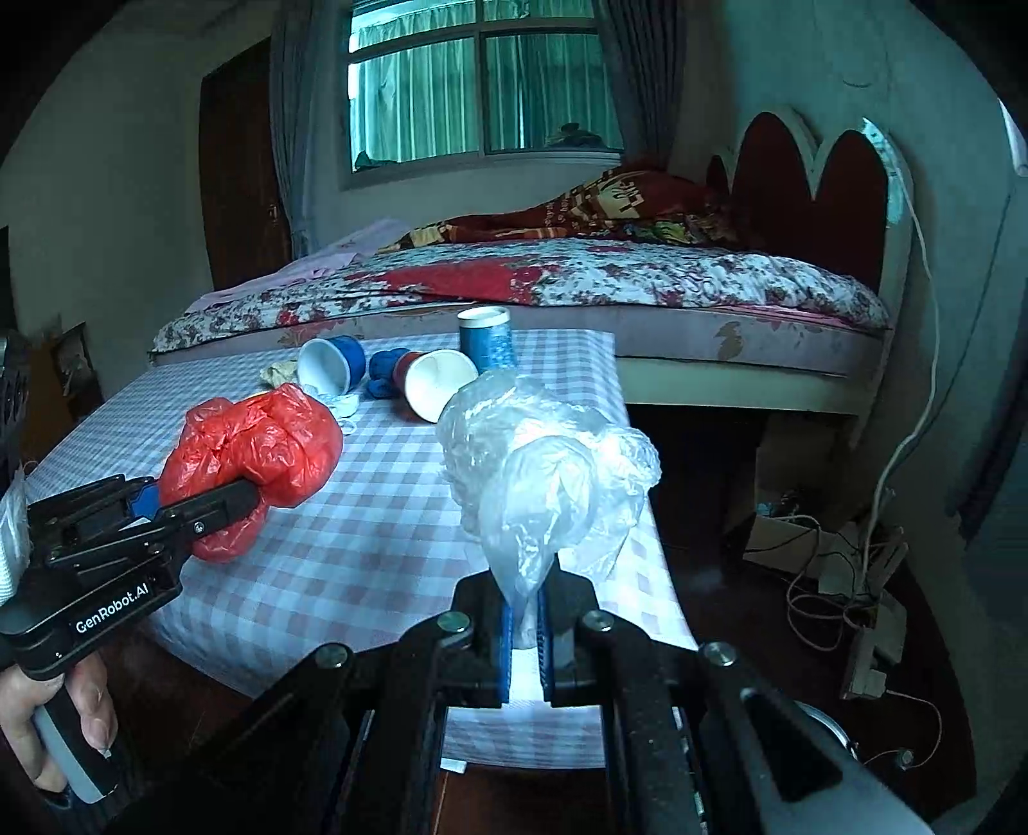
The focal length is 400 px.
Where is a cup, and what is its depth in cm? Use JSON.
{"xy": [487, 343], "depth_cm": 38.4}
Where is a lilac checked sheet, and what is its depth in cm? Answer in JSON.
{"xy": [372, 555], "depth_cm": 23.6}
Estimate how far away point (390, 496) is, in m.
0.287
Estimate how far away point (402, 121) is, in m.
1.620
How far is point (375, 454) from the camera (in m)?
0.338
